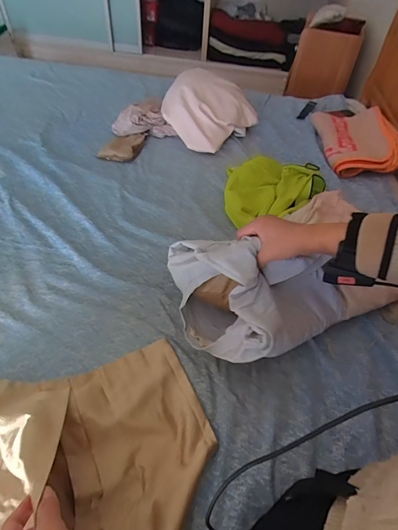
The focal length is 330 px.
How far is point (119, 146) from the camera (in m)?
1.04
